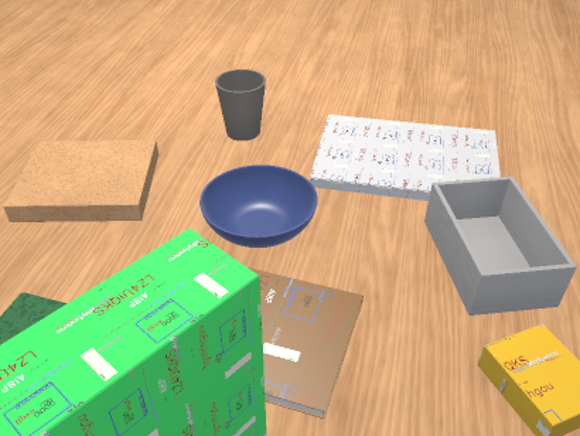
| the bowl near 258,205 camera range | 71.7 centimetres. |
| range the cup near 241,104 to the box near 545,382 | 50.6 centimetres. |
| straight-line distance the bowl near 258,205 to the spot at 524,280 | 31.4 centimetres. |
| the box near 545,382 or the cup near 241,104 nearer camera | The box. |
